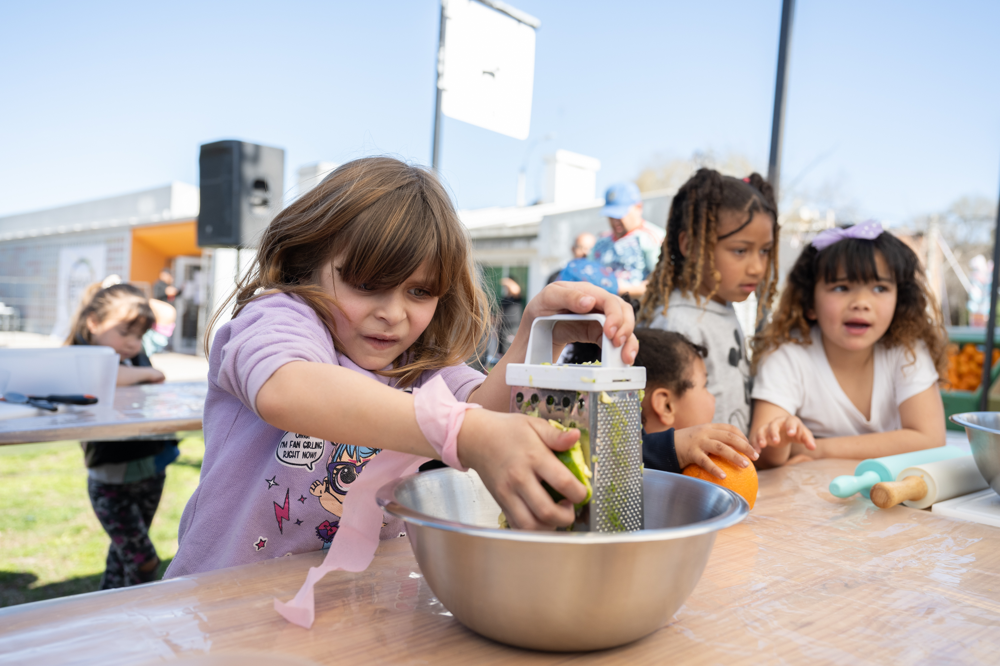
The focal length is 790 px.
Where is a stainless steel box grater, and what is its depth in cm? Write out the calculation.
Position in the image: (593, 416)
Edges: (543, 317), (639, 528)
Span in pixels = sqrt((639 - 543)^2 + (528 - 317)^2) = 232 px
Physical span ≈ 18.7 cm
Distance = focal length * physical span / span in pixels = 790 * 18.7 / 232 = 63.7 cm
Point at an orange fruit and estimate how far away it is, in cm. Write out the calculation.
Position in the image: (731, 479)
Edges: (689, 464), (756, 486)
Span in pixels = sqrt((756 - 689)^2 + (486 - 464)^2) = 71 px
Physical span ≈ 8.7 cm
Distance = focal length * physical span / span in pixels = 790 * 8.7 / 71 = 96.8 cm
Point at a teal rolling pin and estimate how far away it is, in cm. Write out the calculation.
Position in the image: (888, 469)
Edges: (830, 488), (966, 451)
Span in pixels = sqrt((966 - 830)^2 + (488 - 451)^2) = 141 px
Physical span ≈ 19.5 cm
Distance = focal length * physical span / span in pixels = 790 * 19.5 / 141 = 109.3 cm
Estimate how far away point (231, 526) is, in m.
0.943
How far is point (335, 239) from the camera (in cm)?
96.8
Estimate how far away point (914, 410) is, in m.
1.597
